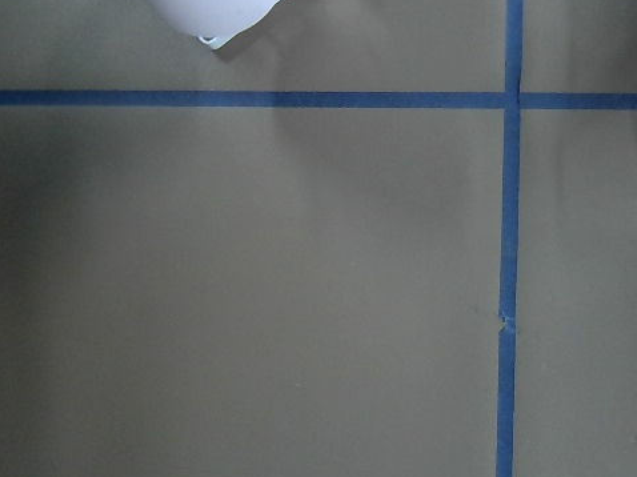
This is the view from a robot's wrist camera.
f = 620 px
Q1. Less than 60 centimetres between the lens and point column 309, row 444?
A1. yes

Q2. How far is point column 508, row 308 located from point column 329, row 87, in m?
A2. approx. 0.17 metres

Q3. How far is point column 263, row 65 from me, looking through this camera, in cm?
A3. approx. 38 centimetres

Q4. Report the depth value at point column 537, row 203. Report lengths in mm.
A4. approx. 364 millimetres

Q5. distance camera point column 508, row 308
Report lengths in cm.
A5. approx. 37 centimetres

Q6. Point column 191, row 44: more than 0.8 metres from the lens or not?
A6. no

